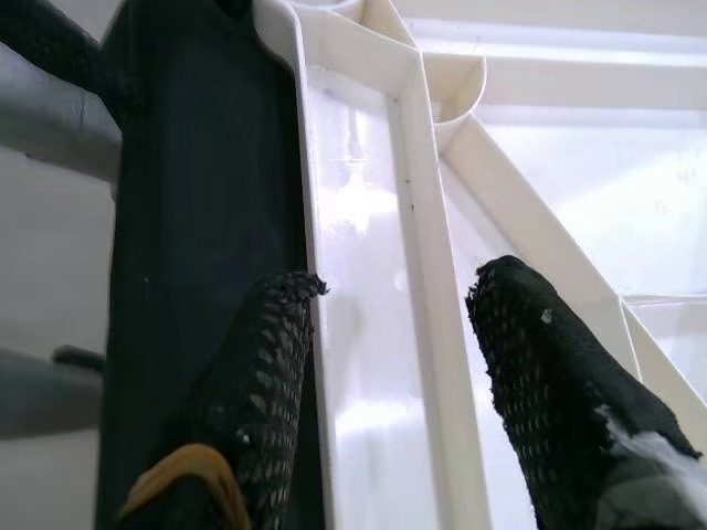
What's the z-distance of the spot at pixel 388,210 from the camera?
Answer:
7.3 inches
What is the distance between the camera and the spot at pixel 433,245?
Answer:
7.0 inches
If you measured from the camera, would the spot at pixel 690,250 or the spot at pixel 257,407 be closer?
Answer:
the spot at pixel 257,407
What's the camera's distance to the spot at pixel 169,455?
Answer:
2.2 inches
